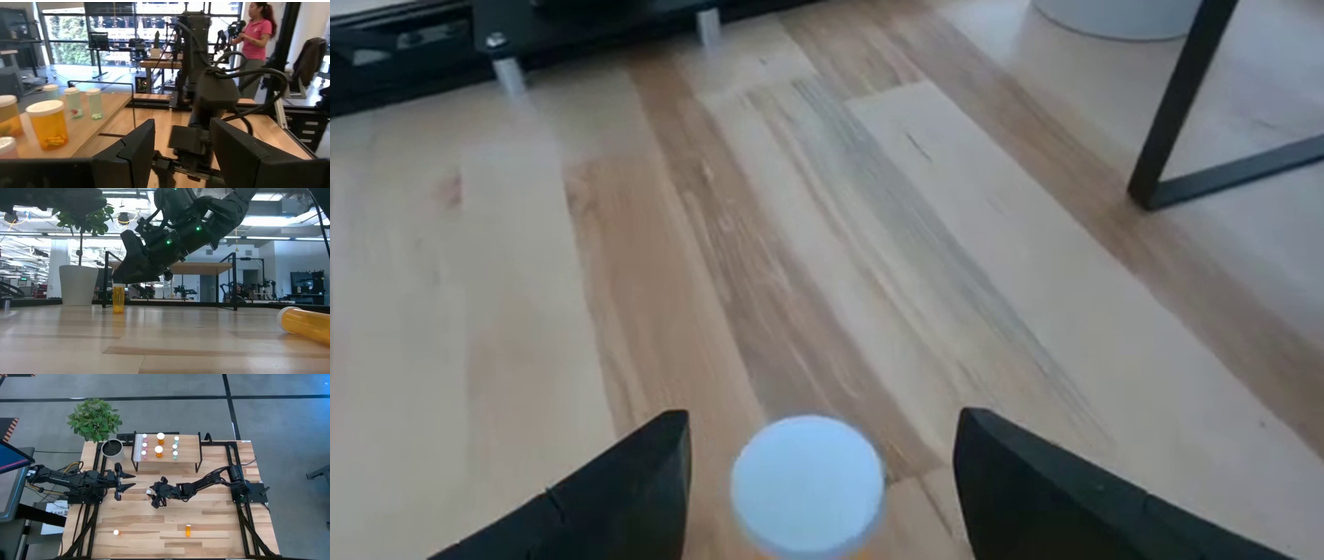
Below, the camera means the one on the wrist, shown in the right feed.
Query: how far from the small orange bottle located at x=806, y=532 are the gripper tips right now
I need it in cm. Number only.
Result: 1.6
